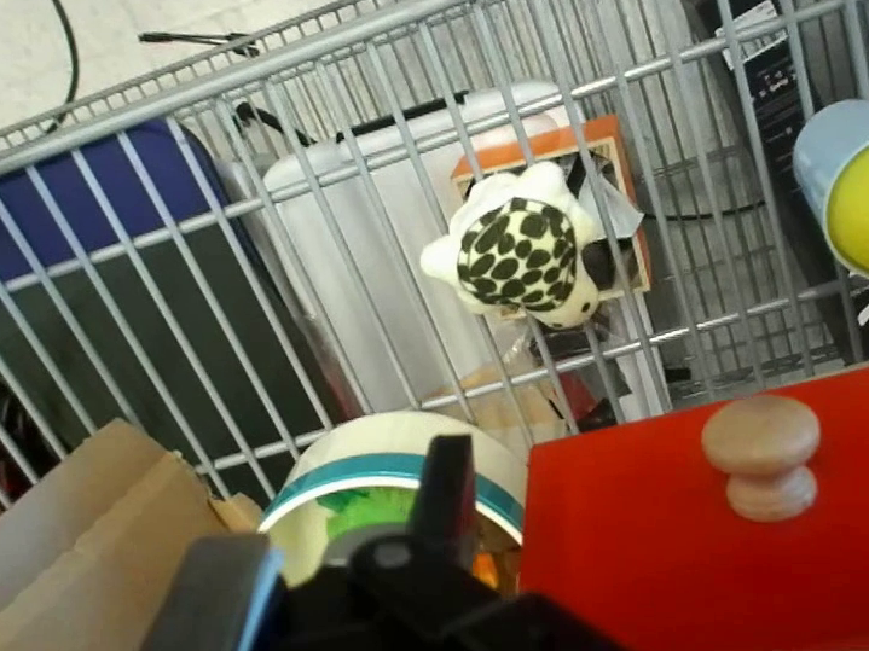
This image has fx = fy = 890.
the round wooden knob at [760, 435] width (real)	2.2 cm.
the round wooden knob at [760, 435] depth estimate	18.2 cm.
